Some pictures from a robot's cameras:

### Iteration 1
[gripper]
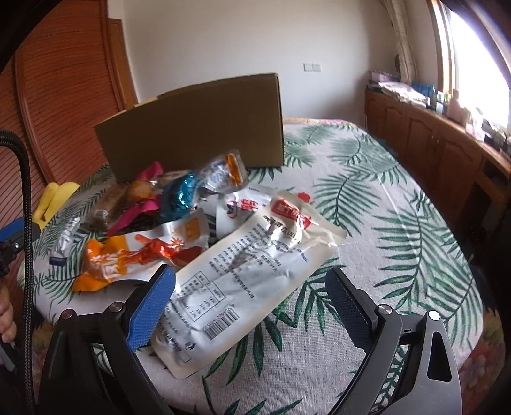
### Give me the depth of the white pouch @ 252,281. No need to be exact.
12 centimetres.


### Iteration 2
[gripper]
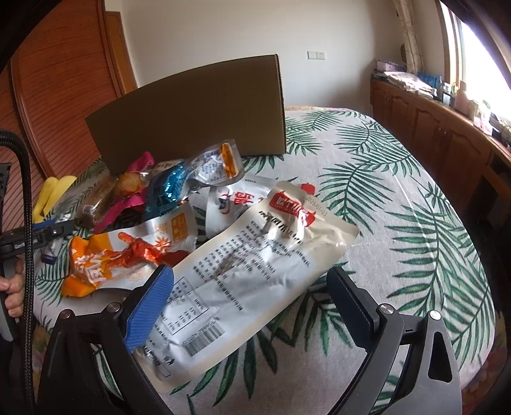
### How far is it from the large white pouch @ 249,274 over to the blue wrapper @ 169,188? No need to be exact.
10 centimetres.

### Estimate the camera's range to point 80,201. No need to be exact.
25 centimetres.

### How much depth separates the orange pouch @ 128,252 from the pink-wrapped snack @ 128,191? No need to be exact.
4 centimetres.

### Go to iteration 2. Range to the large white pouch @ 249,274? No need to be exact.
11 centimetres.

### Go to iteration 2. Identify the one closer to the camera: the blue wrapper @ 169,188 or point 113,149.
The blue wrapper @ 169,188.

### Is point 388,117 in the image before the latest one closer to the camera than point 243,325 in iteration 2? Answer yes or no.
No.

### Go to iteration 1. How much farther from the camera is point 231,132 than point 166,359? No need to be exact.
14 centimetres.

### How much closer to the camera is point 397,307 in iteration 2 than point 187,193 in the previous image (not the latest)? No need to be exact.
9 centimetres.

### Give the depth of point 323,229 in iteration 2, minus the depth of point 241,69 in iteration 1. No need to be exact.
-144 centimetres.

